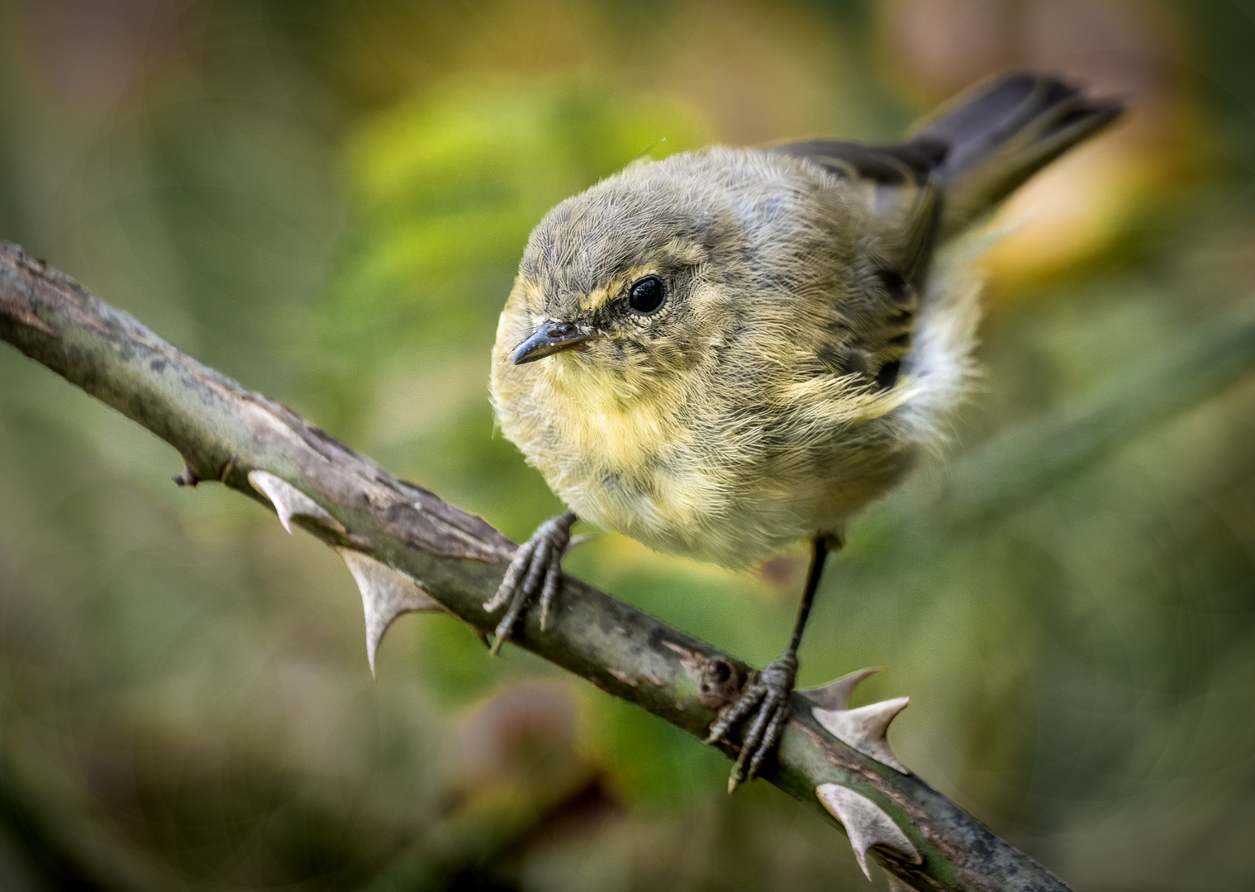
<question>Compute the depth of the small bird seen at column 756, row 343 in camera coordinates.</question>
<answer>About 11.7 centimeters from the camera.</answer>
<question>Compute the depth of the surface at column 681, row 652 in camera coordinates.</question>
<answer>About 10.0 centimeters from the camera.</answer>
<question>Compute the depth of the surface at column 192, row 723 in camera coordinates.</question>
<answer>About 15.6 centimeters from the camera.</answer>
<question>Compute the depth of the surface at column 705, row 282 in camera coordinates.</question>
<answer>About 11.5 centimeters from the camera.</answer>
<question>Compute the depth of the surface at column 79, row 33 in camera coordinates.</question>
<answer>About 16.5 centimeters from the camera.</answer>
